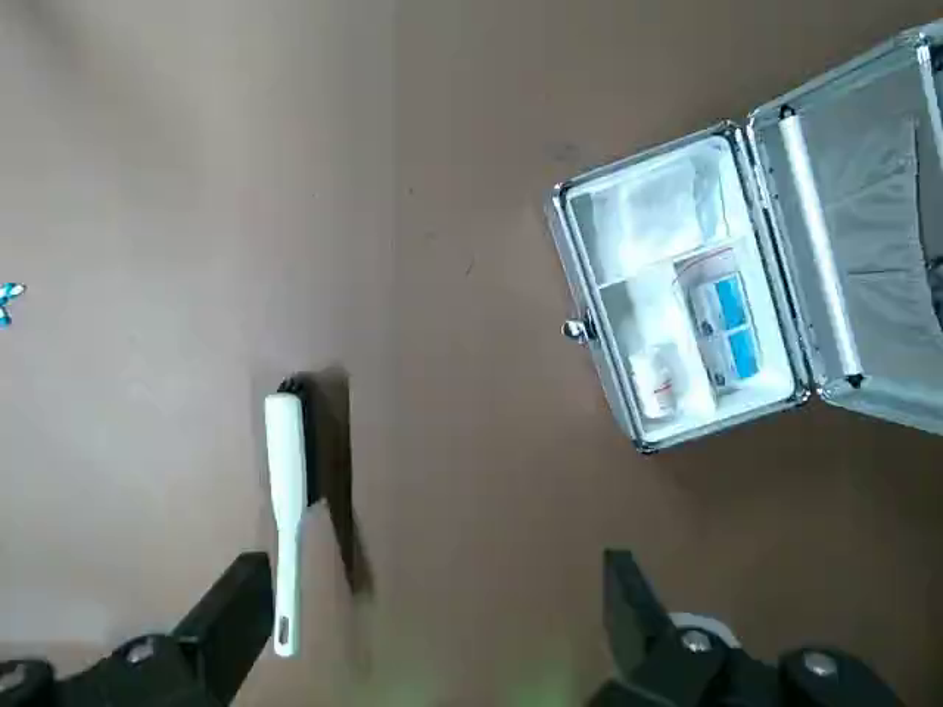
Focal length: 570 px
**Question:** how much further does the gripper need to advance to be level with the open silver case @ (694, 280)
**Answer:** 36.1 cm.

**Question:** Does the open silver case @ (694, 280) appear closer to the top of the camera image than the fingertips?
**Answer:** Yes.

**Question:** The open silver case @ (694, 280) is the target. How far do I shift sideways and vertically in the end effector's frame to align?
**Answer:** Right by 20.3 cm, up by 8.0 cm.

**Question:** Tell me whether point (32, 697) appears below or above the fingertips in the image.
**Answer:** Below.

